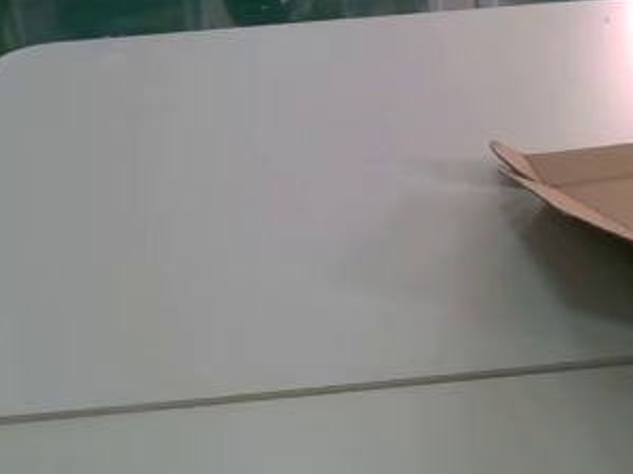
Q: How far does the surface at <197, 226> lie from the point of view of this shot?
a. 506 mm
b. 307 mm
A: a
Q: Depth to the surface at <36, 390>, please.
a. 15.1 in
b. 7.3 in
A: a
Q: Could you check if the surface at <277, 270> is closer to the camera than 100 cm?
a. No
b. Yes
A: b
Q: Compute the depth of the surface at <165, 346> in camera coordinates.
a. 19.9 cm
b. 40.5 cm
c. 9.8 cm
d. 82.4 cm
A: b
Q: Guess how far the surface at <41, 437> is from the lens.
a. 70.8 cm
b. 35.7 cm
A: b
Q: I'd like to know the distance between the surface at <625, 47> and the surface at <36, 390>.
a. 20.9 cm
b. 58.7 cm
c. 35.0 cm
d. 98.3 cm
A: b
